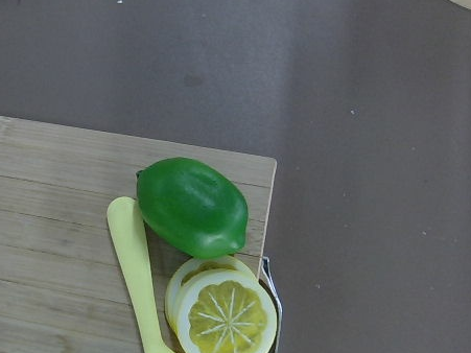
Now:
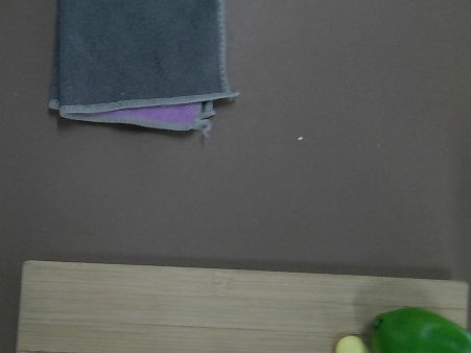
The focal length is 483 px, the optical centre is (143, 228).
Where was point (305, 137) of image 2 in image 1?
[126, 1]
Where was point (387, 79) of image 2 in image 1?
out of view
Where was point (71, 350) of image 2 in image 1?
out of view
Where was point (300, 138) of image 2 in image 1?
[120, 1]
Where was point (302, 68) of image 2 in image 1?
out of view
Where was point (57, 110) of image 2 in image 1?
out of view
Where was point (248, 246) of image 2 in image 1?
[47, 103]
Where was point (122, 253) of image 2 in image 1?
out of view
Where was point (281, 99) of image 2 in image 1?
out of view
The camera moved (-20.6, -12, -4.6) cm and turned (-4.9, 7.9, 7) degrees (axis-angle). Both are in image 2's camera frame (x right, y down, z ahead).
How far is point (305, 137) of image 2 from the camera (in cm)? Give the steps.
Same point in image 1: (126, 1)
Lens distortion: small
Corrected for the turn = (126, 1) rotated by (4.9, -7.9, -7) degrees = (24, -48)
Parallax in x = 24 - 305 = -281 px
Pixels from centre = 24 - 143 = -119 px
Depth = (focal length · move right - pixels from centre · move ahead) / parallax = (483 · (-20.6) - (-119) · (-4.6)) / (-281) = (-9949.8 - 547.4) / (-281) = -10497.2 / (-281) = 37.4 cm
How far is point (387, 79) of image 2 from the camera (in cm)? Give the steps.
Same point in image 1: out of view, so can't triangulate
Estimated depth ≈ 38.0 cm
